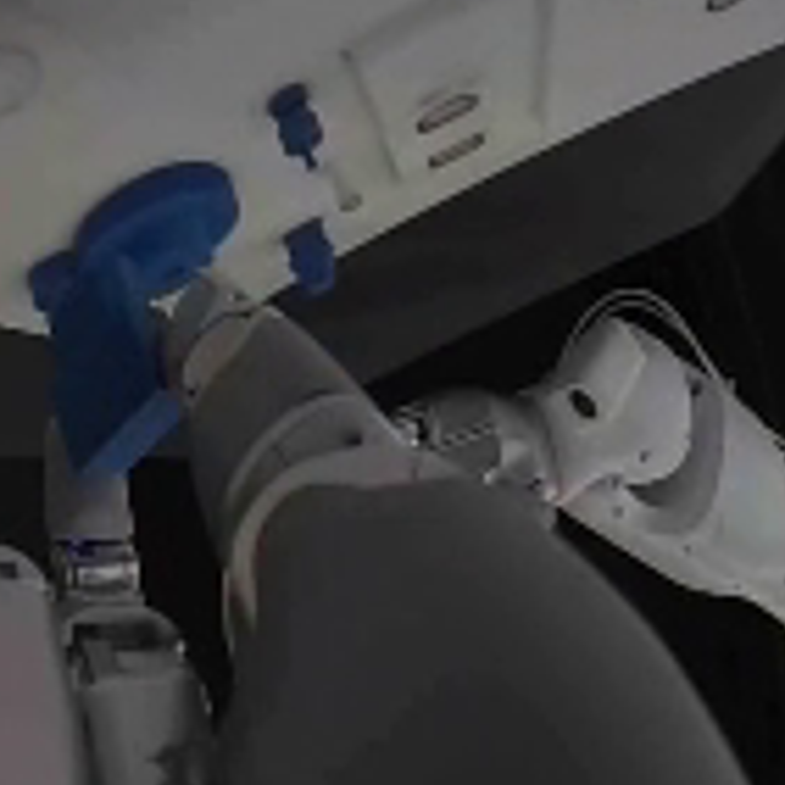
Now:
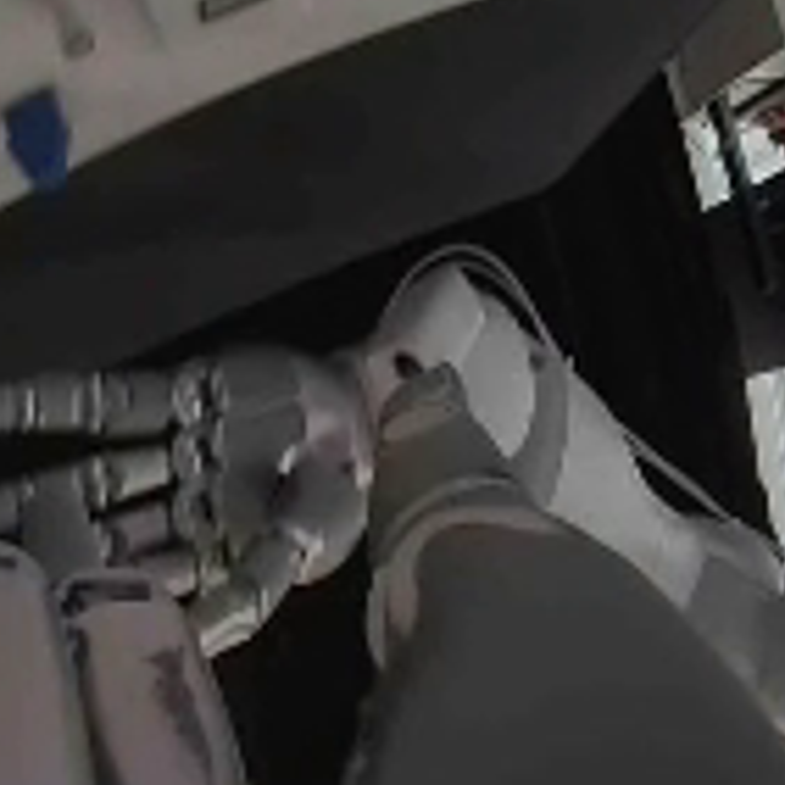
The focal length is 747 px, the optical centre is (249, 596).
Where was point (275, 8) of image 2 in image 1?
[483, 150]
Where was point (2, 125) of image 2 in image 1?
[283, 245]
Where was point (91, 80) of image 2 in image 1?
[357, 217]
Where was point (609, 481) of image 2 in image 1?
[765, 491]
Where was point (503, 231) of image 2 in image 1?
[674, 263]
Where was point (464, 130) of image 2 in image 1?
[635, 192]
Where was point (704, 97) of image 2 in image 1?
out of view
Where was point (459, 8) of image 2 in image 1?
[621, 117]
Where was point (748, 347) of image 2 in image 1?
out of view
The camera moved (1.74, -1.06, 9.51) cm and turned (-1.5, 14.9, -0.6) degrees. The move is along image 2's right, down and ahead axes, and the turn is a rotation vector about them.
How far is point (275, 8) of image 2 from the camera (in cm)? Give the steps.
Match in image 1: (483, 150)
Lens distortion: too large to triangulate
Estimated depth ≈ 22.3 cm
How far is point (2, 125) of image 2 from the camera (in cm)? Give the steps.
Match in image 1: (283, 245)
Lens distortion: too large to triangulate
Estimated depth ≈ 23.1 cm
